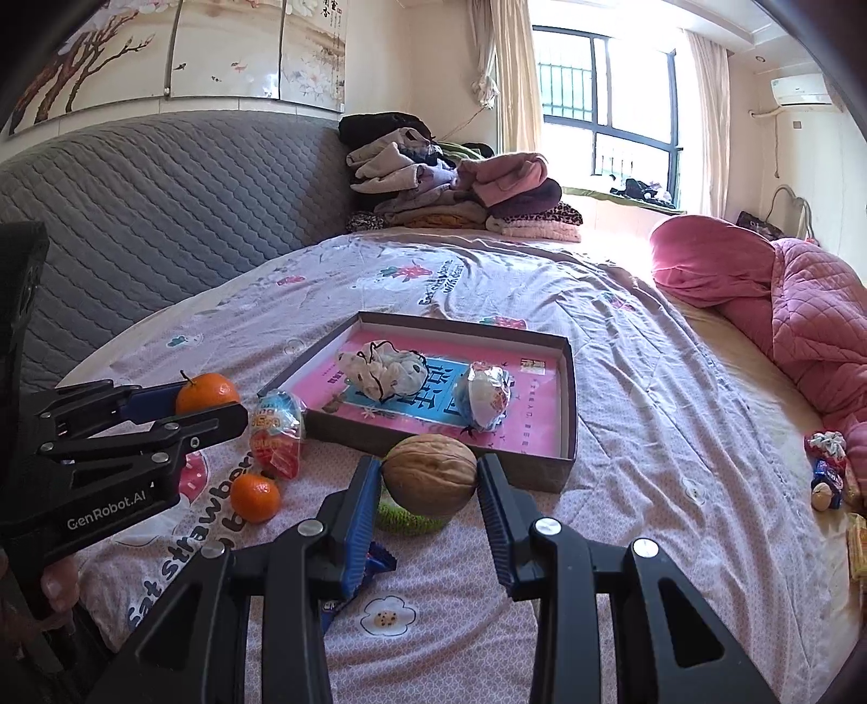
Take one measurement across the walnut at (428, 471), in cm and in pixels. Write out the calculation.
Real size ≈ 3.0 cm
Edges: (426, 516), (431, 433)
Size in pixels = √((431 - 426)² + (516 - 433)²) = 83 px
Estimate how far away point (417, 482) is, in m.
0.107
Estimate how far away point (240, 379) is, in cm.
38.0
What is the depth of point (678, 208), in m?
2.147
